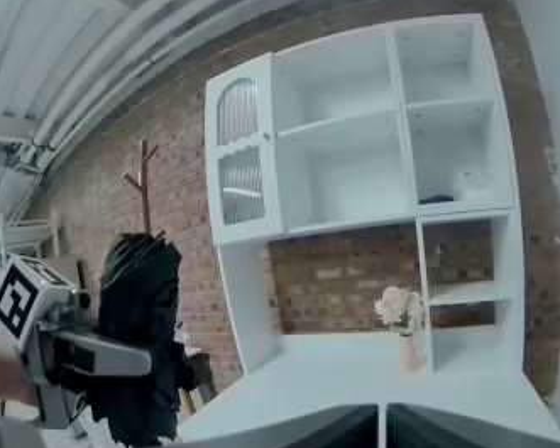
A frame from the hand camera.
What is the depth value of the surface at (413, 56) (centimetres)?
81.4 centimetres or so.
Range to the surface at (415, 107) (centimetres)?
65.4 centimetres from the camera.
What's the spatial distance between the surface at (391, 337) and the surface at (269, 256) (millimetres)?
671 millimetres or so.
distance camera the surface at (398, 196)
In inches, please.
It's about 34.4 inches away.
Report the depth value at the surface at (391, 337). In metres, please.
Close to 0.857 metres.
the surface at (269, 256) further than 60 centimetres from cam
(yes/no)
yes
